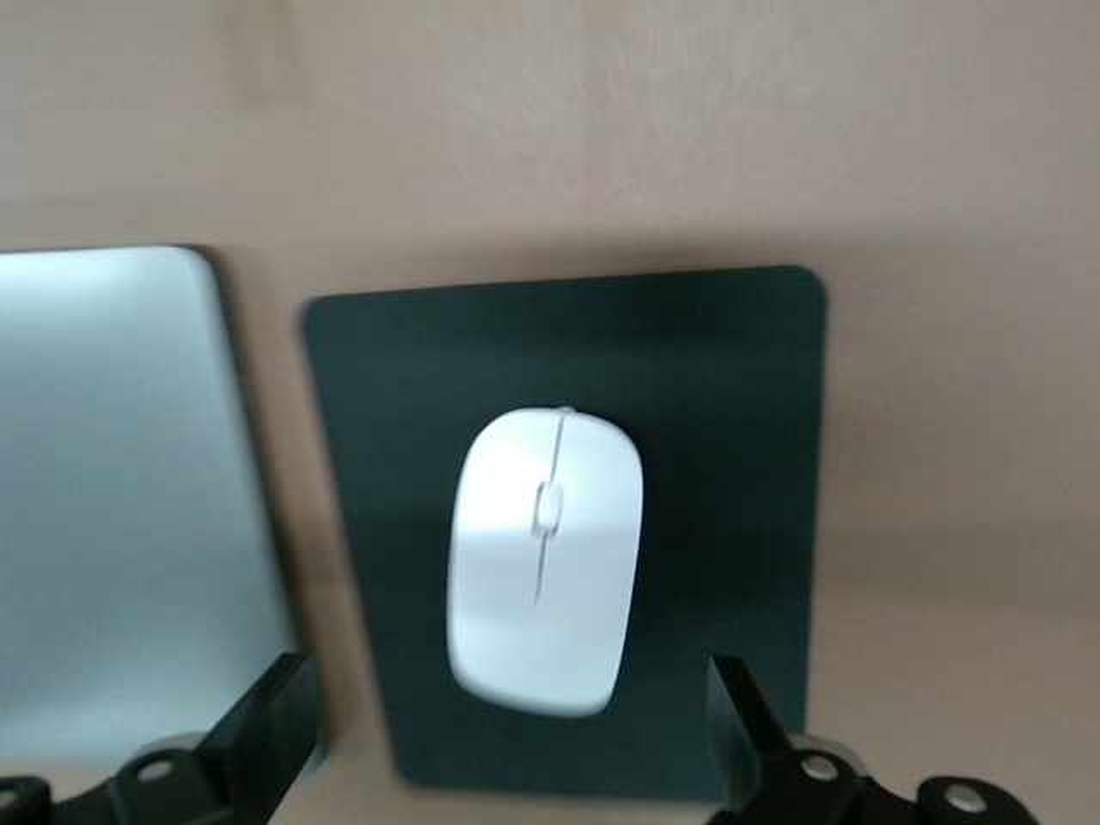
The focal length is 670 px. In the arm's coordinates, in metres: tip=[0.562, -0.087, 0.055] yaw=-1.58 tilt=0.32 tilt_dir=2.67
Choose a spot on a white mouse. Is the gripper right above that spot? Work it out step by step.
White mouse: pixel (549, 559)
Where the gripper would land: (548, 547)
Error right in the image ≈ 0.000 m
Error up in the image ≈ -0.005 m
Image right, in the arm's axes = (cos(yaw), sin(yaw)) = (cos(-1.58), sin(-1.58)) = (-0.009, -1.000)
Image up, in the arm's axes = (-sin(yaw), cos(yaw)) = (1.000, -0.009)
Move = error right × image right + error up × image up = 0.000 × (-0.009, -1.000) + (-0.005) × (1.000, -0.009) = (-0.005, 0.000) m
Target = tip + move = (0.562, -0.087) + (-0.005, 0.000) = (0.557, -0.087) m
Distance to move = √((-0.005)² + 0.000²) = 0.005 m
Lined up (within 0.02 m)? 0.005 < 0.02, so yes
